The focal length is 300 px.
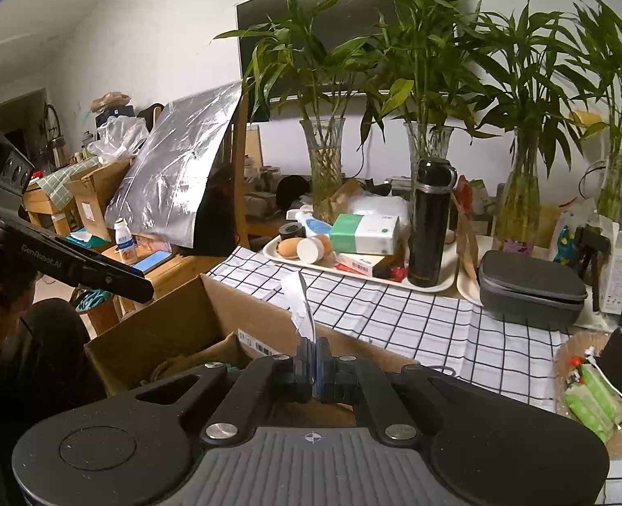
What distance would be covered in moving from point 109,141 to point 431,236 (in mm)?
1218

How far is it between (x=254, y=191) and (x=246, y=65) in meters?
0.624

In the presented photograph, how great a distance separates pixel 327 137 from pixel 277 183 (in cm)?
63.4

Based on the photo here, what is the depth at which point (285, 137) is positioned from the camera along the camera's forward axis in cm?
140.7

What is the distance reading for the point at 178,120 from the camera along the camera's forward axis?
3.116ft

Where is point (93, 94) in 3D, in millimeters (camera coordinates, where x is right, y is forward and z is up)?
(-1917, 1919, 1439)

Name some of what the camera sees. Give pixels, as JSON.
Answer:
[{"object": "woven basket", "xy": [594, 395]}]

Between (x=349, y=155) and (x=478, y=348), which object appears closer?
(x=478, y=348)

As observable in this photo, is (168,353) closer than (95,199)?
Yes

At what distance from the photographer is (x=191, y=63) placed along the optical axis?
4.479ft

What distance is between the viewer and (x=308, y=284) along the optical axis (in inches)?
23.76

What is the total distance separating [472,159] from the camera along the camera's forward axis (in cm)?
98.4

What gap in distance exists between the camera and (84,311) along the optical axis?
2.917 feet

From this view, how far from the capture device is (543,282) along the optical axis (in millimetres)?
402

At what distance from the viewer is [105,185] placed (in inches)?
36.68

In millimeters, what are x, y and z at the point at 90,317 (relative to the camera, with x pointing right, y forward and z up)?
(-812, 893, -222)

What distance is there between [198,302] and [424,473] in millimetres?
337
